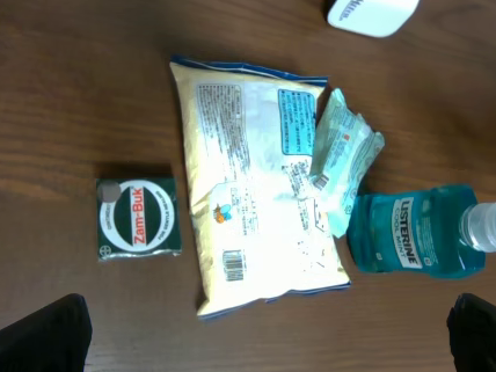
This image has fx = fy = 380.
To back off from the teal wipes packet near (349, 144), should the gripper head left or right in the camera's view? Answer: left
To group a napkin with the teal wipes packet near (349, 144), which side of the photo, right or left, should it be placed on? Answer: right
